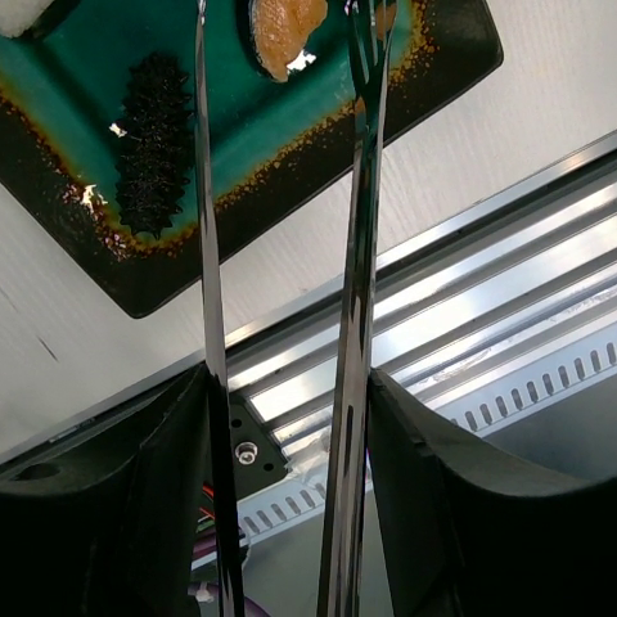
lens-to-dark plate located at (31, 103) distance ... 0.203 m
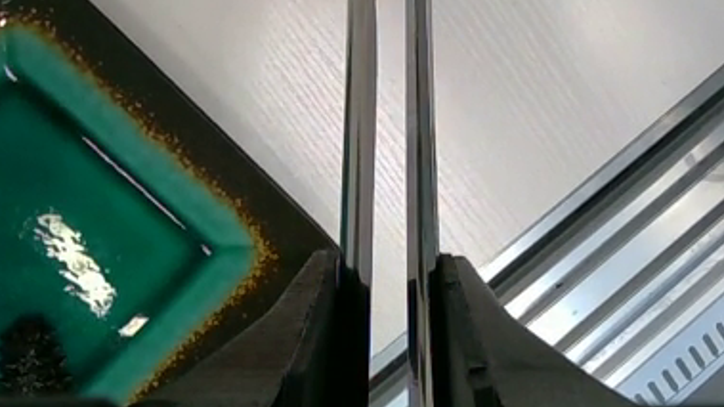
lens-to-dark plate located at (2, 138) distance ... 0.323 m
